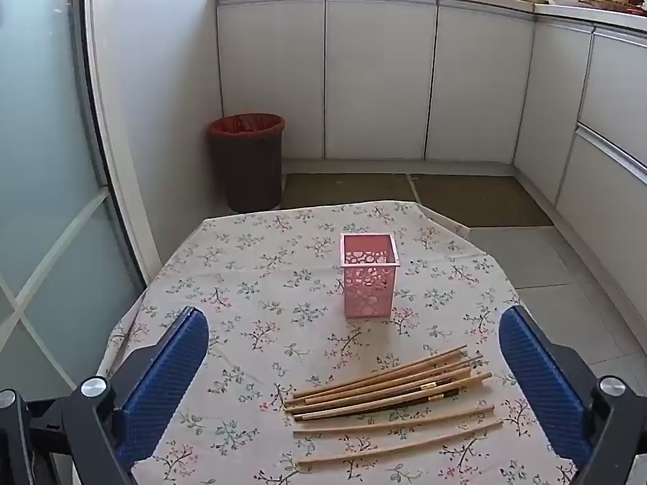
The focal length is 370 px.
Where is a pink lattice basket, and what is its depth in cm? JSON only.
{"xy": [373, 292], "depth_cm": 49.3}
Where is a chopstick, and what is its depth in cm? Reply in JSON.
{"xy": [459, 434], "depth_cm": 35.2}
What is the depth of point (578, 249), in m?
1.061
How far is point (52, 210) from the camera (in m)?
0.336
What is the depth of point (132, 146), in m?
0.698
